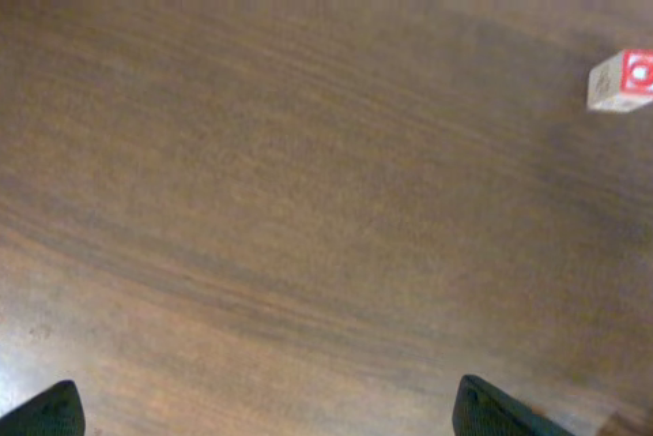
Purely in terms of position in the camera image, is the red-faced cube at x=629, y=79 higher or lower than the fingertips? higher
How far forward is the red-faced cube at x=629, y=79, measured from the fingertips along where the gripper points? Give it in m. 0.243 metres
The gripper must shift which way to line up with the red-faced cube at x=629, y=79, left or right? right
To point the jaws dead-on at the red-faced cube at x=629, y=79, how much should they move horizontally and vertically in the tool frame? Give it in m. 0.240 metres right, 0.043 metres up
